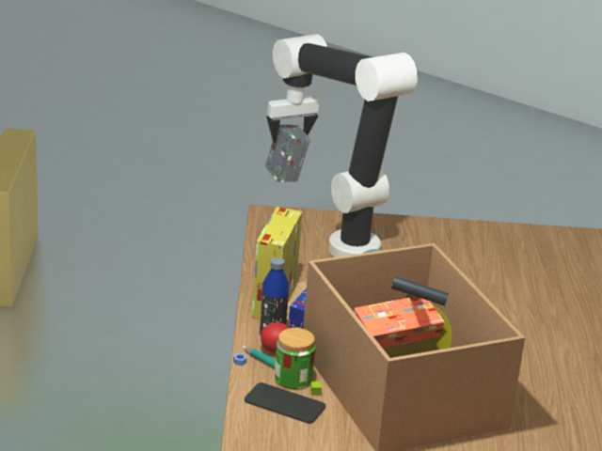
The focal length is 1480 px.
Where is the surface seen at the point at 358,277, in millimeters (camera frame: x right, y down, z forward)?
(125, 113, 3200)

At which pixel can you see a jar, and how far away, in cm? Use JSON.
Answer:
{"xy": [294, 358], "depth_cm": 306.0}

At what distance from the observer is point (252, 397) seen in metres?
3.049

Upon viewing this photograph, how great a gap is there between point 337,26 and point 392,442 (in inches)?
162.90

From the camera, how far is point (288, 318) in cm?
335.1

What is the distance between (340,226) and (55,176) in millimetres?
2008

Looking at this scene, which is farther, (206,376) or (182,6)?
(182,6)

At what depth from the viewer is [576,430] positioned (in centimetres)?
303.7

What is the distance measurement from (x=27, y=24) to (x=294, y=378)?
414.4 cm

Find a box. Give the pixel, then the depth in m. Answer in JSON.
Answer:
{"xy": [279, 246], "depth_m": 3.238}

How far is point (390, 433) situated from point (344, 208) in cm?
78.2

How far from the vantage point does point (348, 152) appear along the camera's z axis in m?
5.838

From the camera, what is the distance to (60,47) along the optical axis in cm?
661.4

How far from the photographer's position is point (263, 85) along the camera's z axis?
6.389 m

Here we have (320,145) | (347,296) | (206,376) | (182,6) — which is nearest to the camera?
(347,296)

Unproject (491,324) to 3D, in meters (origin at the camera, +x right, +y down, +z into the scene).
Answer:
(0.390, 0.203, 3.030)

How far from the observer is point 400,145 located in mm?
5934

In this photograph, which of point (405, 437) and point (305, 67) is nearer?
point (405, 437)

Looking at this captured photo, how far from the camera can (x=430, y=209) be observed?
17.890 ft
